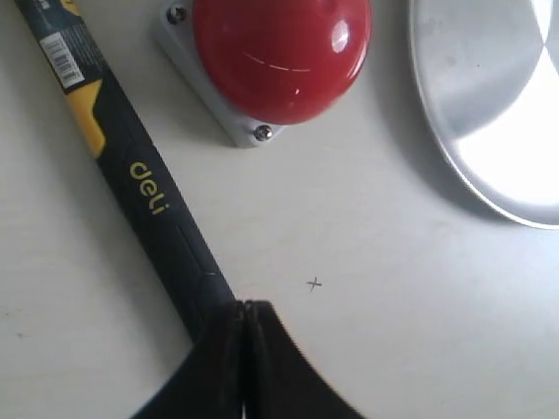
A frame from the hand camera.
Relative to the gripper, how far over to the left or right is the red button in centimeters? Reply in plain English.
Around 1.6 centimetres right.
Relative to the gripper, how far over to the left or right is the black handle in centimeters? Reply in plain English.
Around 5.0 centimetres left.
Relative to the gripper, how far over to the left or right is the silver plate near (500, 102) in centimeters? Reply in plain English.
Around 17.5 centimetres right.
